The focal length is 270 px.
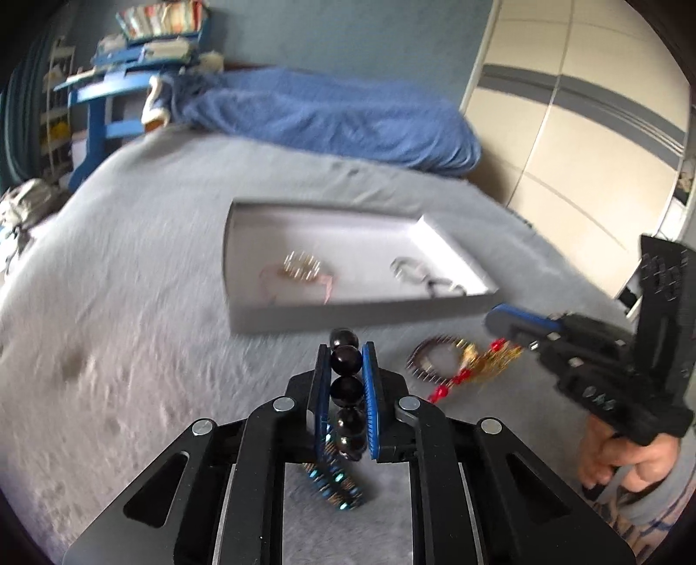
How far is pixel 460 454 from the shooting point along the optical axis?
0.209 feet

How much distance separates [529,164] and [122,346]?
183.6cm

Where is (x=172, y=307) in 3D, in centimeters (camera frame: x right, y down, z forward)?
(-15.2, 1.8, 19.6)

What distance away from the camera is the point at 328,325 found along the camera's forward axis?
0.717ft

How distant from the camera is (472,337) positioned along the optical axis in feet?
0.878

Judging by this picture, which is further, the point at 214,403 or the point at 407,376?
the point at 407,376

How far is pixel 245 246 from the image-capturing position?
0.288 meters

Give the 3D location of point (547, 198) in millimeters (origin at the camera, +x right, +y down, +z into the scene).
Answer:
(1116, -495, 1135)

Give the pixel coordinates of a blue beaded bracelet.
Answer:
(337,487)

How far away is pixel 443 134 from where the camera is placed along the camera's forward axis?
916 millimetres

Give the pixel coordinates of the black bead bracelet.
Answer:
(347,392)

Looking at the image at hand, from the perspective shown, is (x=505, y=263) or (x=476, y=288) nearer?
(x=476, y=288)

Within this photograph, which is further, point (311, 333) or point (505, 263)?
point (505, 263)

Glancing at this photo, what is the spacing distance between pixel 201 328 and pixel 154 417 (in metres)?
0.084

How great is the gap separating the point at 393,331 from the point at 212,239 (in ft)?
0.756

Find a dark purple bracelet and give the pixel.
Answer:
(431, 359)

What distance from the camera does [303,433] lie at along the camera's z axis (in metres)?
0.070

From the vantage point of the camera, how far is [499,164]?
145.1 centimetres

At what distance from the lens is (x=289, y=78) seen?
0.902 m

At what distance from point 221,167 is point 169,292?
15.85 inches
